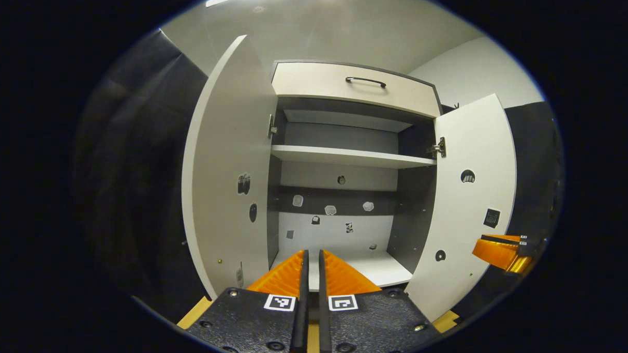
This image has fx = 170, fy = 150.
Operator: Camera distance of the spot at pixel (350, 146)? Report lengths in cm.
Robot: 63.1 centimetres
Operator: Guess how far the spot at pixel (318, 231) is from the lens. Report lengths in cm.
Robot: 64.5 centimetres
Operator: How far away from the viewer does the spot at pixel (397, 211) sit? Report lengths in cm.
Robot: 61.7 centimetres
